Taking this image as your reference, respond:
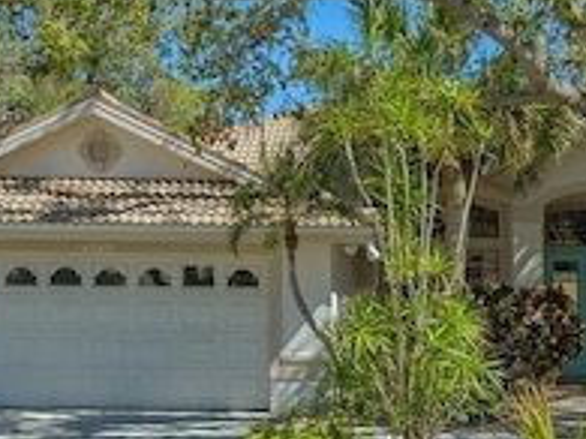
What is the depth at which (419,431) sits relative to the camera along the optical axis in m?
9.84

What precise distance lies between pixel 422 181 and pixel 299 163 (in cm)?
411

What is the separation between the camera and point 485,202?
2209cm

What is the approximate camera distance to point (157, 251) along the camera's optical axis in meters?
19.0

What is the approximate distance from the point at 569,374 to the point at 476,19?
1105 centimetres

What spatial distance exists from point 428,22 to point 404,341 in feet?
21.8

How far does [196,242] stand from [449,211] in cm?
396

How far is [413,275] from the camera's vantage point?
32.6 feet

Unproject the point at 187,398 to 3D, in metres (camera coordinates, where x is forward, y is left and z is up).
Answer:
(18.87, 1.48, -2.58)

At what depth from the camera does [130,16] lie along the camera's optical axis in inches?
539

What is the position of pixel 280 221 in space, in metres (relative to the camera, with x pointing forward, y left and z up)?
(16.02, 0.12, -0.03)

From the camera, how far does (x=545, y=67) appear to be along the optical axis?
44.9ft

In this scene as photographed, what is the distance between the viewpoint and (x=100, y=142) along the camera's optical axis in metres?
20.3

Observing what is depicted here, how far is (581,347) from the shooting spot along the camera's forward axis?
20.8 m

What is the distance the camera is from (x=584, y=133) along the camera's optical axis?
1987cm

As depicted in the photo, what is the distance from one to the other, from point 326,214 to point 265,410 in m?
3.74

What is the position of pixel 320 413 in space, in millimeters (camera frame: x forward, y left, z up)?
(10423, -219, -1560)
